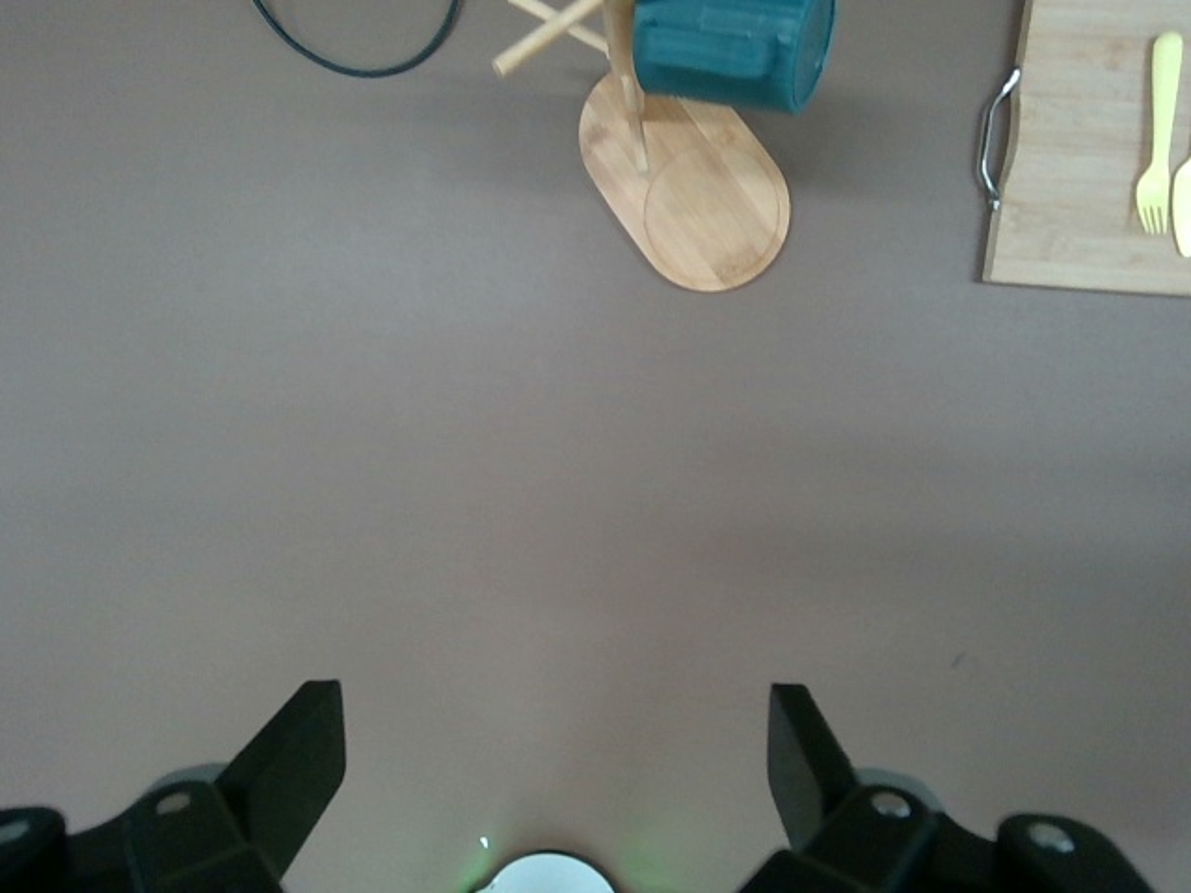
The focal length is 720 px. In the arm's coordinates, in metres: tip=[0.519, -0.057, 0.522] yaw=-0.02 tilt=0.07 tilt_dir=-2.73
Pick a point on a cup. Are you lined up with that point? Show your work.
Cup: pixel (736, 49)
Going straight down, the gripper lands at: (625, 455)
Gap right in the image ≈ 0.072 m
Gap up in the image ≈ 0.253 m
Image right, in the arm's axes = (cos(yaw), sin(yaw)) = (cos(-0.02), sin(-0.02)) = (1.000, -0.020)
Image up, in the arm's axes = (-sin(yaw), cos(yaw)) = (0.020, 1.000)
Move = gap right * image right + gap up * image up = 0.072 * (1.000, -0.020) + 0.253 * (0.020, 1.000) = (0.077, 0.252) m
New position = tip + move = (0.519, -0.057) + (0.077, 0.252) = (0.596, 0.195) m
Length of the move = sqrt(0.077^2 + 0.252^2) = 0.264 m
Lined up (within 0.02 m)? 0.264 >= 0.02, so no
